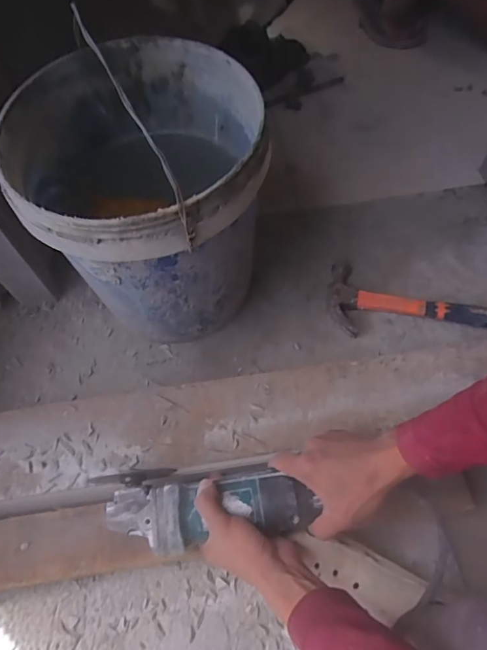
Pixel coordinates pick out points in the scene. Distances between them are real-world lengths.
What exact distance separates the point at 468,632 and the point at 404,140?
0.888 m

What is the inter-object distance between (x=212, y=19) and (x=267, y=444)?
1.208 metres

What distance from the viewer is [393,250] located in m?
0.792

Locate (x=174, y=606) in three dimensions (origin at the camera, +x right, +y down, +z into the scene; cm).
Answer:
(-8.2, 33.5, 52.1)

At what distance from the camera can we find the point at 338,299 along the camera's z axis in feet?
2.323

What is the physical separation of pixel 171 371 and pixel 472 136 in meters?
0.758

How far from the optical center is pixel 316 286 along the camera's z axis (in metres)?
0.756

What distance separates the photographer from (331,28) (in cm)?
105.5

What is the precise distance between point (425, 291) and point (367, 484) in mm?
421

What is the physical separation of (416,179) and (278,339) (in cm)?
44.3

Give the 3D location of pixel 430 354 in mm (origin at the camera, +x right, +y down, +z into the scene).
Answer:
(262, 41, 617)

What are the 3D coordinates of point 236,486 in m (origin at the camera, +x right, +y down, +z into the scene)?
(-0.007, 0.174, 0.471)

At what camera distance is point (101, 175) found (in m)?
0.644

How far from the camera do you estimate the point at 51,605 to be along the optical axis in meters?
0.524

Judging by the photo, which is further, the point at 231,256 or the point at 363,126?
the point at 363,126

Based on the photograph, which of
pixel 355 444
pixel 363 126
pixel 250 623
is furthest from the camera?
pixel 363 126

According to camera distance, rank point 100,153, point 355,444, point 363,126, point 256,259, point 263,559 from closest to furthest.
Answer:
1. point 263,559
2. point 355,444
3. point 100,153
4. point 256,259
5. point 363,126

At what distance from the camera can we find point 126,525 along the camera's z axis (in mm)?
455

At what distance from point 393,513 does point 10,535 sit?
1.535 ft

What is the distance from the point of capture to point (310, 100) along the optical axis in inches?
39.74

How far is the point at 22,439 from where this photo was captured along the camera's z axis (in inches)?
22.53

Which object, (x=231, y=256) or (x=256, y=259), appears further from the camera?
(x=256, y=259)

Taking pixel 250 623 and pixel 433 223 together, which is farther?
pixel 433 223
